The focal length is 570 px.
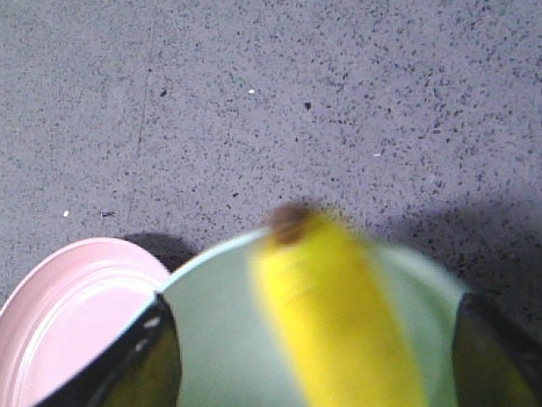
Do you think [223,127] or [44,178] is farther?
[44,178]

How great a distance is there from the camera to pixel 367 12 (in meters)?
0.345

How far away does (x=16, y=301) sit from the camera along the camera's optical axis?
1.317ft

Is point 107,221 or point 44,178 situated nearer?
point 107,221

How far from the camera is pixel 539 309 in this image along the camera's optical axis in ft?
0.797

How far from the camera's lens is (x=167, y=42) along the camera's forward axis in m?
0.447

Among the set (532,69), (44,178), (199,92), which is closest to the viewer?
(532,69)

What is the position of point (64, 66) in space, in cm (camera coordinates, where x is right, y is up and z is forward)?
(-18.4, 12.2, 51.9)

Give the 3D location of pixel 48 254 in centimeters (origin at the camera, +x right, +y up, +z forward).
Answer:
(-16.9, -3.8, 44.8)

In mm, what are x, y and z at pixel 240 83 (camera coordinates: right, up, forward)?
(-21, 82, 389)

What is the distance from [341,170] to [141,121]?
0.185 m

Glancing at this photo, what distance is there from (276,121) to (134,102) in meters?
0.142

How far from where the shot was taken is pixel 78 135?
47.6cm

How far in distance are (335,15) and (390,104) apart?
81 mm

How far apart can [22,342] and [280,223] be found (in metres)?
0.309

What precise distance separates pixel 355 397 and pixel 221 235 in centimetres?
21.2

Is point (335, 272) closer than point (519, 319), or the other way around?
point (335, 272)

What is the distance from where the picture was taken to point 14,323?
15.95 inches

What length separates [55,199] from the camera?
0.466m

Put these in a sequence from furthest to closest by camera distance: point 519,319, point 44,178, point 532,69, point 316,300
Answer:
point 44,178
point 532,69
point 519,319
point 316,300

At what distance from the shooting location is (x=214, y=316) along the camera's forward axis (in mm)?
259

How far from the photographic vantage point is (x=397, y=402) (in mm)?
156

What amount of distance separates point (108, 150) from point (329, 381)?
0.335 meters
